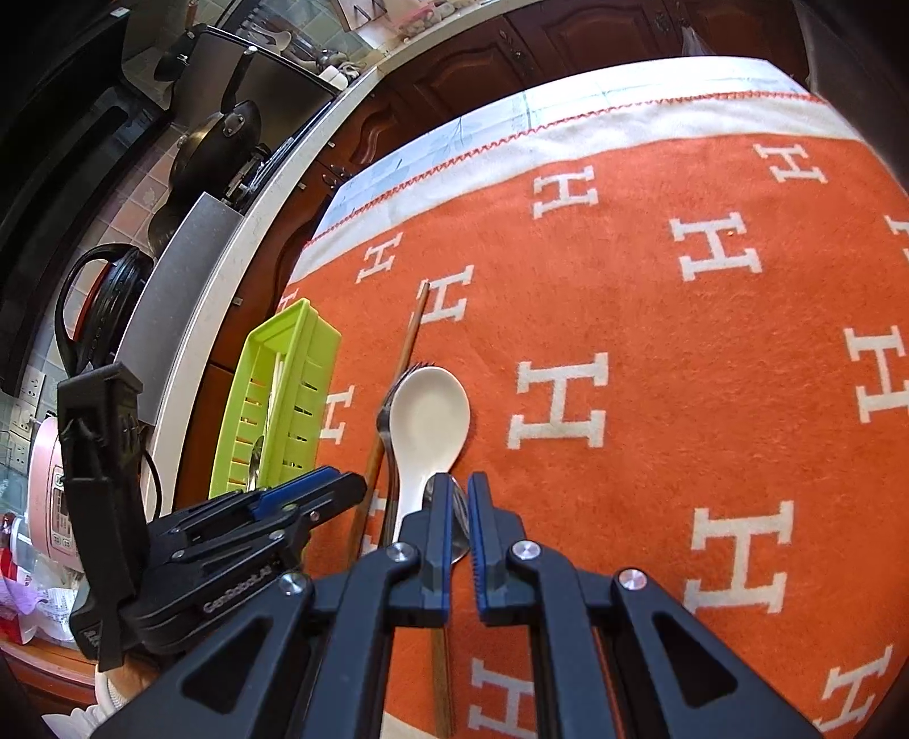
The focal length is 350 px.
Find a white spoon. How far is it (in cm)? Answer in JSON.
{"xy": [430, 409], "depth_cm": 17.5}
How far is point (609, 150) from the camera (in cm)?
19.0
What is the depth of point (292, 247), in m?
0.480
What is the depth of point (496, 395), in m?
0.178
